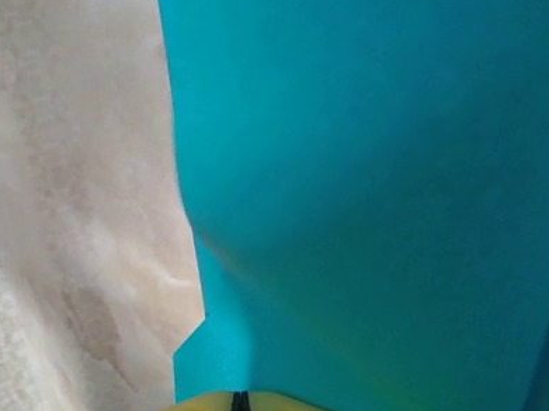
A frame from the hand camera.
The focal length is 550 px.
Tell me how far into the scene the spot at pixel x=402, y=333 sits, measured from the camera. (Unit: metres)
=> Roughly 0.070 metres.
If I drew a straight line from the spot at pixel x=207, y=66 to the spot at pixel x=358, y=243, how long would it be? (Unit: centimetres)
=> Roughly 3.6 centimetres.
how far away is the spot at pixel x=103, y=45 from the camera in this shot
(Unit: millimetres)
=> Roughly 106 millimetres.
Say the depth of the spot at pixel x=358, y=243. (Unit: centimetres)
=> Roughly 7.1 centimetres.
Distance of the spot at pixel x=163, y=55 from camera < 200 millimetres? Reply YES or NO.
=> YES.
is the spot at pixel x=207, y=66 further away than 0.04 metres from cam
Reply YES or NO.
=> YES.
